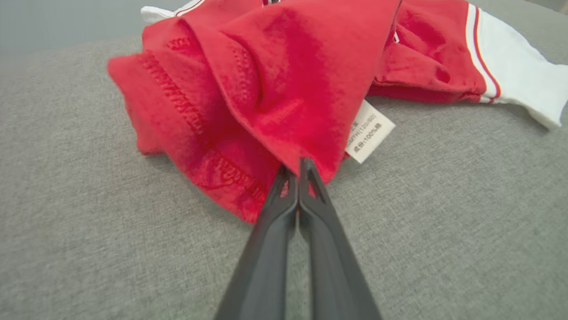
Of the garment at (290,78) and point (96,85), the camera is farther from point (96,85).
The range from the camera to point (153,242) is 11.5 cm.
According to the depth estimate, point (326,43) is 10.7 cm from the camera.
